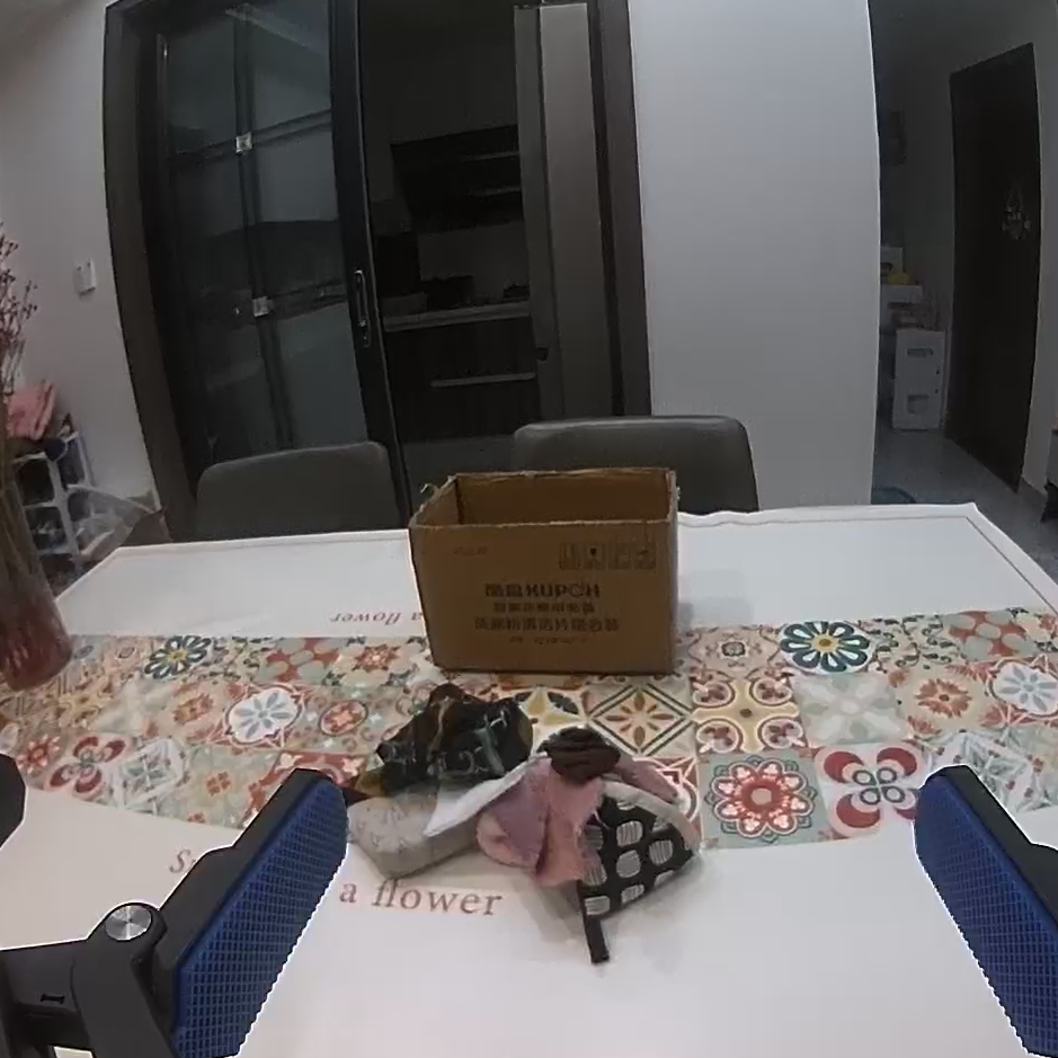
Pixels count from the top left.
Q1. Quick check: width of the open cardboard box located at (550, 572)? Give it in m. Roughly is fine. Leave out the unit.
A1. 0.23

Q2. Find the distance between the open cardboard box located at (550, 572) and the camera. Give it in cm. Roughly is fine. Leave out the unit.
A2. 59

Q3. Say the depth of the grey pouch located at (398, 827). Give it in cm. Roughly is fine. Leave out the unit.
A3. 44

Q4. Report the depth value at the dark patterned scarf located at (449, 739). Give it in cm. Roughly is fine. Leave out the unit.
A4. 48

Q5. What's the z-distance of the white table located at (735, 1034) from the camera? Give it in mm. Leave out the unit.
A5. 323

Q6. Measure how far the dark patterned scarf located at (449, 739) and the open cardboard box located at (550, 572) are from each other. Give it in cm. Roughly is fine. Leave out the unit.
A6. 17

